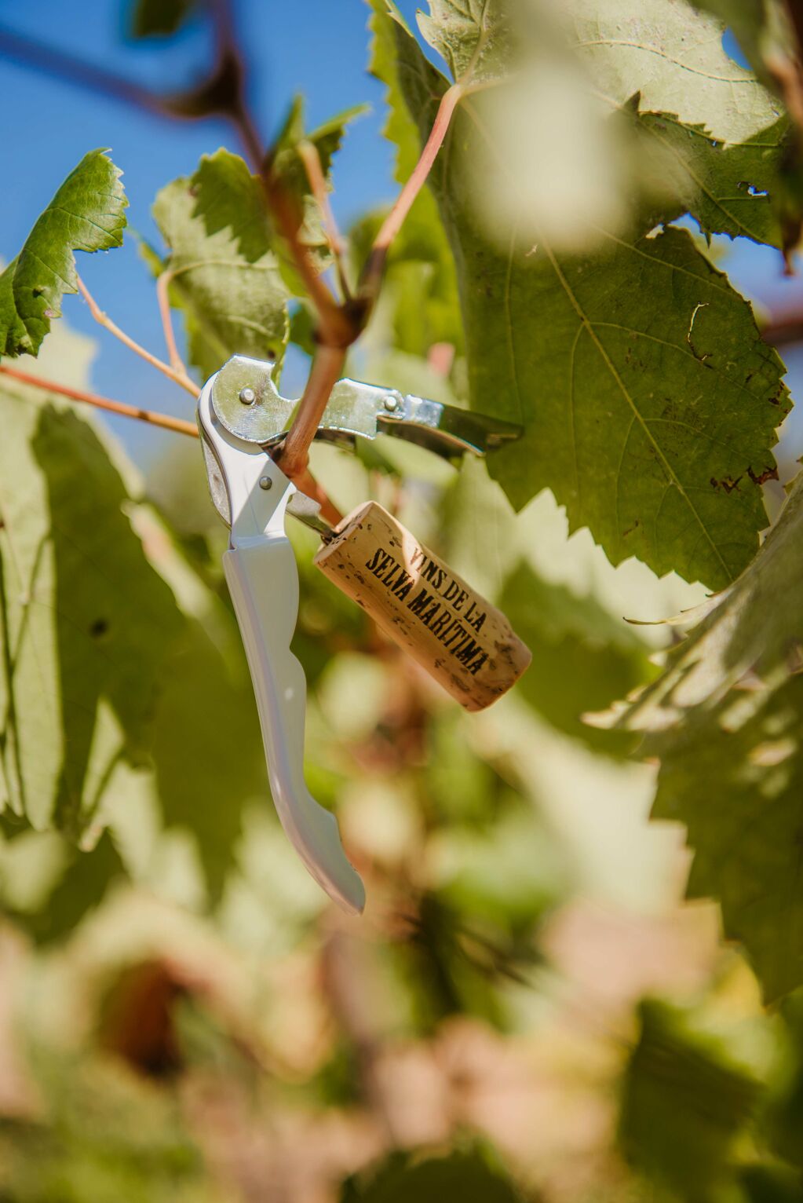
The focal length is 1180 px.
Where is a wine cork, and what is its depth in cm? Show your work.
Pixel: (425, 605)
Opposite edges: (338, 526), (509, 687)
Size in pixels = √((509 - 338)² + (687 - 526)²) = 235 px
Actual size ≈ 4.8 cm
Distance from the camera = focal length × actual size / size in pixels = 1180 × 4.8 / 235 = 24.1 cm
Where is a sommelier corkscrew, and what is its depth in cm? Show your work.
Pixel: (274, 568)
Opposite edges: (269, 366), (312, 876)
Size in pixels = √((312 - 269)² + (876 - 366)²) = 512 px
Actual size ≈ 10.0 cm
Distance from the camera = focal length × actual size / size in pixels = 1180 × 10.0 / 512 = 23.0 cm
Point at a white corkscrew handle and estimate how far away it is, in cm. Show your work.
Pixel: (271, 647)
Opposite edges: (209, 388), (350, 911)
Size in pixels = √((350 - 209)² + (911 - 388)²) = 542 px
Actual size ≈ 10.2 cm
Distance from the camera = focal length × actual size / size in pixels = 1180 × 10.2 / 542 = 22.2 cm
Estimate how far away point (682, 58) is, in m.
0.244
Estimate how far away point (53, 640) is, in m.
0.307
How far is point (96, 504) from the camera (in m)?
0.321
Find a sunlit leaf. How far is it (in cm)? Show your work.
Pixel: (224, 262)
Opposite edges: (202, 159), (241, 354)
Size in pixels = √((241 - 202)² + (354 - 159)²) = 199 px
Actual size ≈ 5.1 cm
Distance from the camera = focal length × actual size / size in pixels = 1180 × 5.1 / 199 = 30.2 cm
